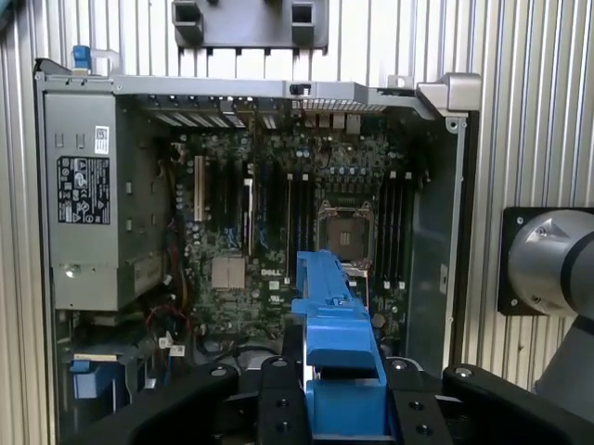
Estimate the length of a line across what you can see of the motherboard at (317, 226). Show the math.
Actual size: about 32.3 cm
Edges: (174, 214), (409, 234)
Size in the image = sqrt((409 - 174)^2 + (234 - 214)^2) = 236 px
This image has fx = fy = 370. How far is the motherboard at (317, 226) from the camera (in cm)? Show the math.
Depth = focal length * actual size / size in the image = 370 * 32.3 / 236 = 50.6 cm
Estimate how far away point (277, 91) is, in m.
0.340
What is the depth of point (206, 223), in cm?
50.6
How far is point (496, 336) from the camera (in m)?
0.554
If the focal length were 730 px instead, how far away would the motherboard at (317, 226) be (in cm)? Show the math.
Depth = focal length * actual size / size in the image = 730 * 32.3 / 236 = 99.9 cm
